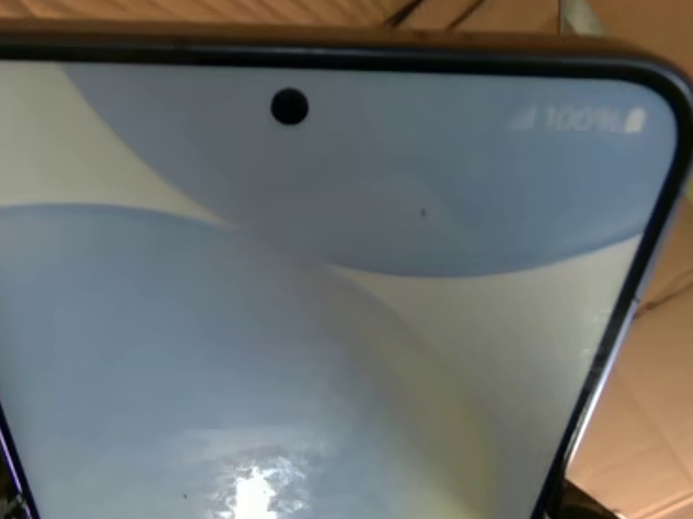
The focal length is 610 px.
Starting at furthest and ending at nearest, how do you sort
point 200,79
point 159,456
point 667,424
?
point 667,424 → point 159,456 → point 200,79

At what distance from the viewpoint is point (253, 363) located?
0.069 m

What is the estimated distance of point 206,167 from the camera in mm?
57

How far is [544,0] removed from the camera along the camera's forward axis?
71.1cm

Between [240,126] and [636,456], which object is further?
[636,456]

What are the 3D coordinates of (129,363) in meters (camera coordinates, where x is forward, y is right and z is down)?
(0.068, -0.025, 0.012)

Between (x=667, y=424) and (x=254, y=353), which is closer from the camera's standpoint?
(x=254, y=353)

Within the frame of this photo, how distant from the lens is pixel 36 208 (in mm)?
58

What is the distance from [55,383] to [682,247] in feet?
3.409

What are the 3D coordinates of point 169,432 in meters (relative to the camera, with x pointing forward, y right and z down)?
(0.073, -0.022, 0.022)

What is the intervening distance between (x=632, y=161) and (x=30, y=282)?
0.061m

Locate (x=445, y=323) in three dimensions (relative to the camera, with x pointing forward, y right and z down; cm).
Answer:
(6.8, 1.1, 0.7)

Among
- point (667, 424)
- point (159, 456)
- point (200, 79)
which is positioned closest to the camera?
point (200, 79)

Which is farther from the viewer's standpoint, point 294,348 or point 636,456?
point 636,456

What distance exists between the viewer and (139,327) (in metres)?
0.065

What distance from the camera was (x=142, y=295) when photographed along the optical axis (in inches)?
2.50

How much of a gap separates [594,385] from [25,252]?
0.066 meters

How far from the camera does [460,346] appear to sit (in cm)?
6.9

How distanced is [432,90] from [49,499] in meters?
0.071

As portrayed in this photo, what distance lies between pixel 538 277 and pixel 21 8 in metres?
0.158

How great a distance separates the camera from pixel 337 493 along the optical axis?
8.0 centimetres

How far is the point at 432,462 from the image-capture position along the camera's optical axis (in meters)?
0.078

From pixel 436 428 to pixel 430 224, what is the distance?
28mm
